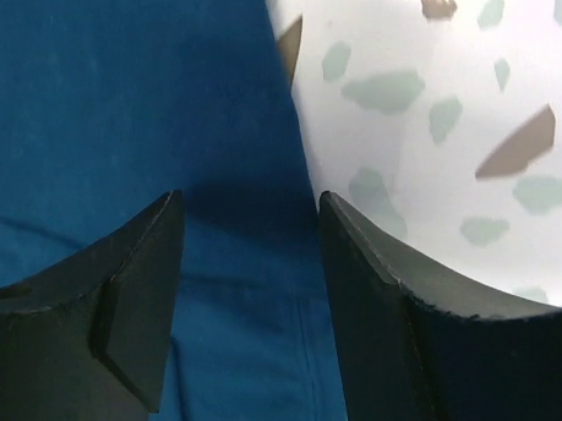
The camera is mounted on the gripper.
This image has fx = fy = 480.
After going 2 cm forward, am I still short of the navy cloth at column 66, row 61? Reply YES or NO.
YES
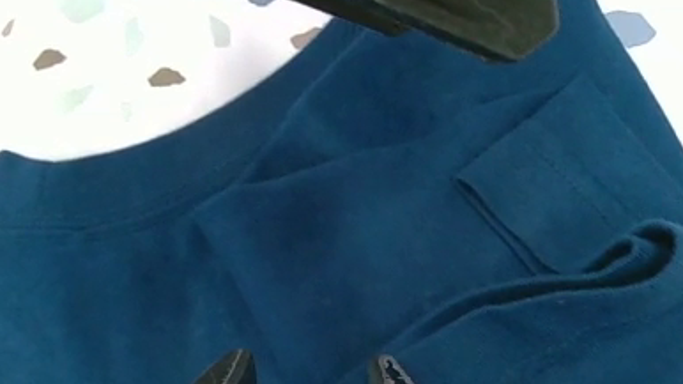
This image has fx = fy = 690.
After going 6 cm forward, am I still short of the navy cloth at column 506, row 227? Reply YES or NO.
NO
